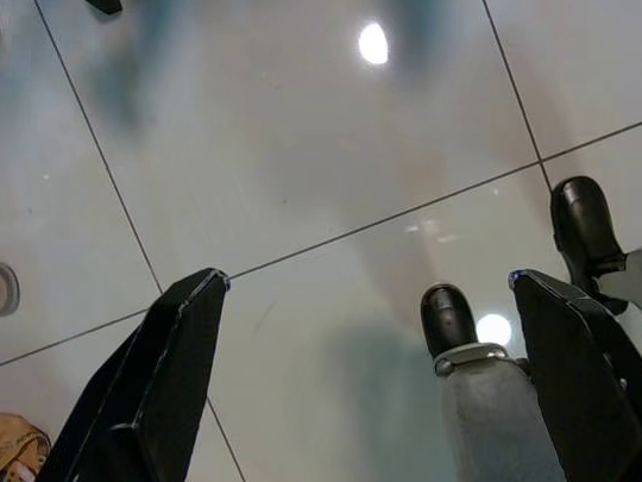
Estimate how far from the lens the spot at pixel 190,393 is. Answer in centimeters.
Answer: 9.0
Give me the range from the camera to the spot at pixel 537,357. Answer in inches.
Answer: 4.0
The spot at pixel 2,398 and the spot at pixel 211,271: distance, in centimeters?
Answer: 92.3
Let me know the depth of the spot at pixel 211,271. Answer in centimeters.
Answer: 11.3
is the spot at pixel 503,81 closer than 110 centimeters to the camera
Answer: Yes.
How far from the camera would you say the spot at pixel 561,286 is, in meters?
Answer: 0.099
